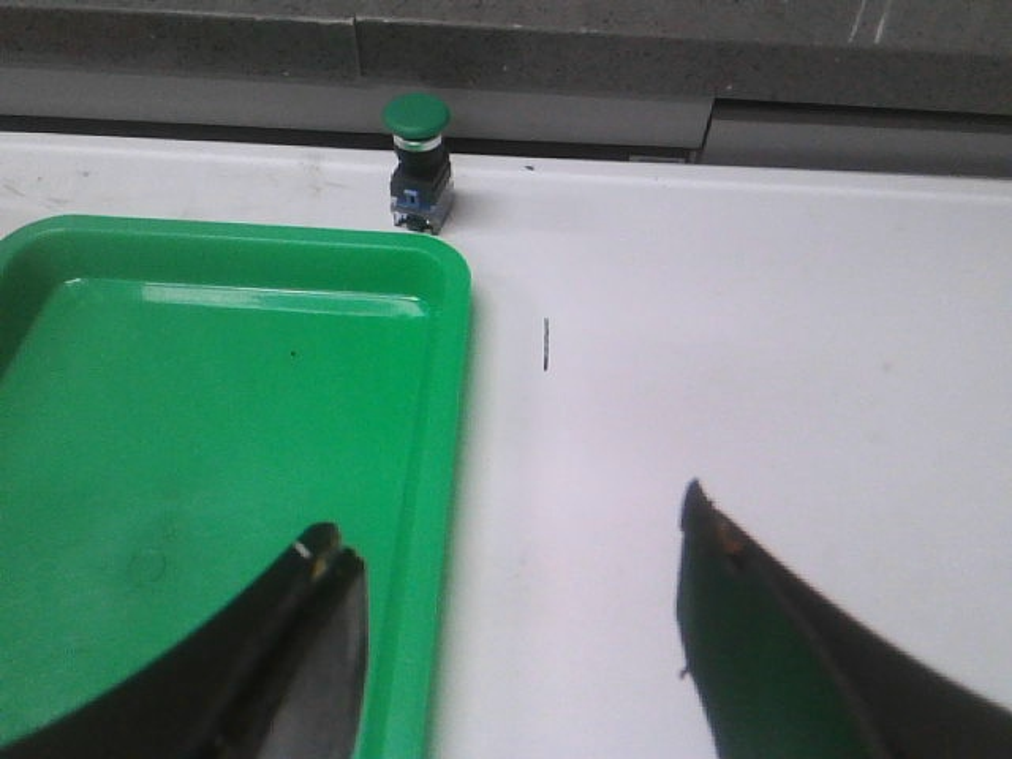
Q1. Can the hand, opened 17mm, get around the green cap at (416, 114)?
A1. No

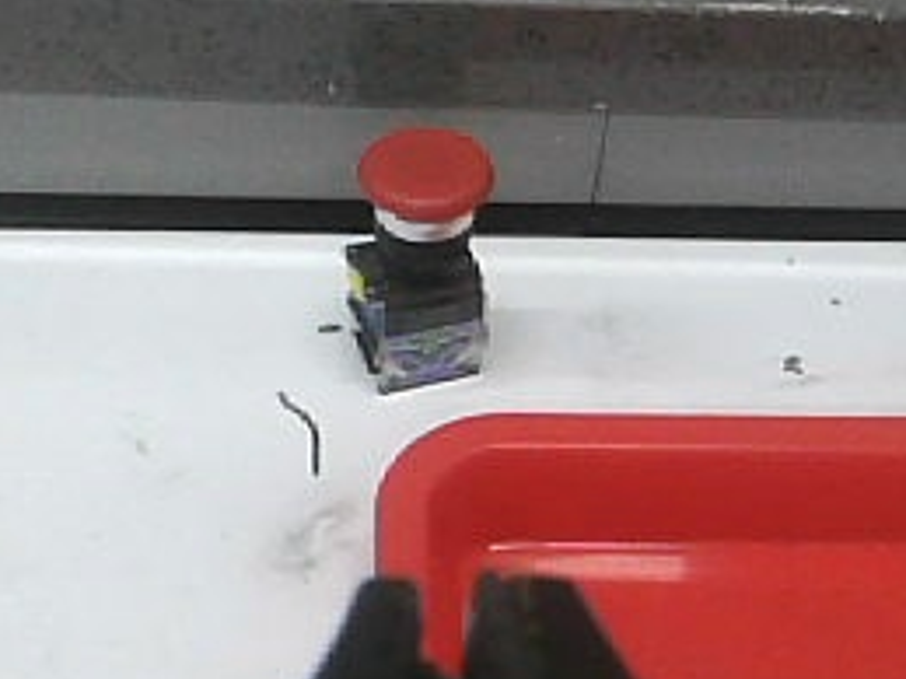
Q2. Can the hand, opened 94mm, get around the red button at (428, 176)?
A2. Yes

